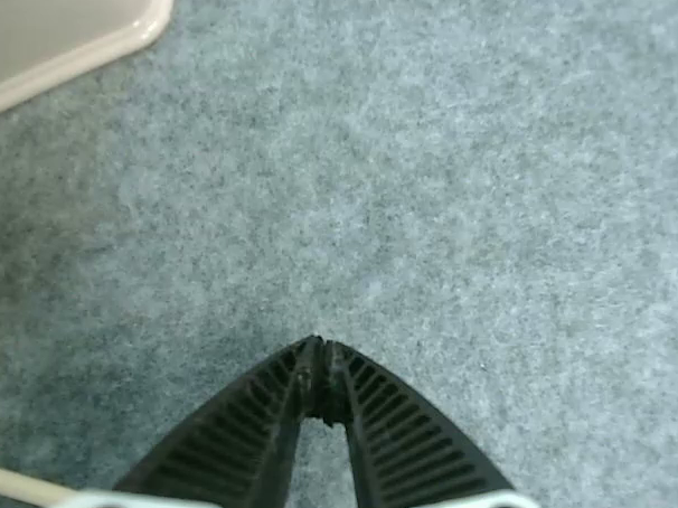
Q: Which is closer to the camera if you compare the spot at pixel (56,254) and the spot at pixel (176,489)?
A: the spot at pixel (176,489)
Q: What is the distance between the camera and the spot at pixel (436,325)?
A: 13.9 cm
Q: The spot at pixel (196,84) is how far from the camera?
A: 15.6 cm
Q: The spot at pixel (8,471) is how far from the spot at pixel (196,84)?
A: 12.0 cm
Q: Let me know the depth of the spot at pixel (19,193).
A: 15.3 cm
